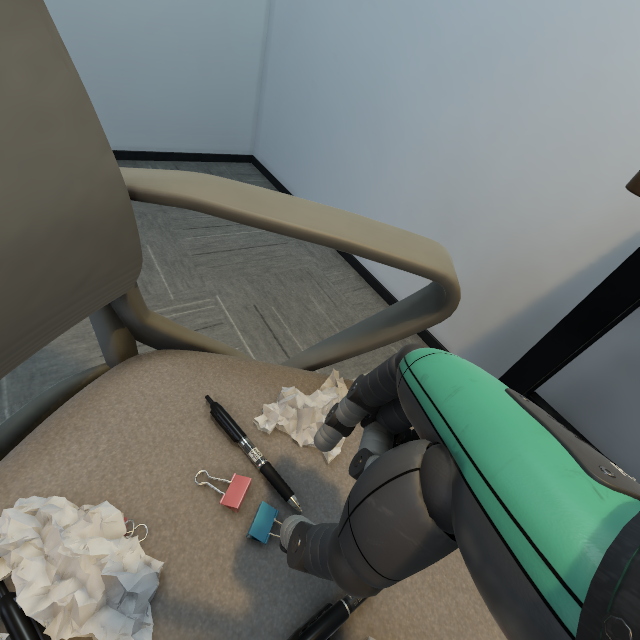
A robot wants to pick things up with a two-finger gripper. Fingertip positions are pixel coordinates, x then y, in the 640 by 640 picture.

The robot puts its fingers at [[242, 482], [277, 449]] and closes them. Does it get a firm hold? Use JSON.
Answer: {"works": false, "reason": "blocked"}

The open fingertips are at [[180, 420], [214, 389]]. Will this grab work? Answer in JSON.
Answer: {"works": false, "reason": "off_balance"}

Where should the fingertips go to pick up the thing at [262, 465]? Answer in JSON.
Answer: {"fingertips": [[240, 463], [259, 438]]}

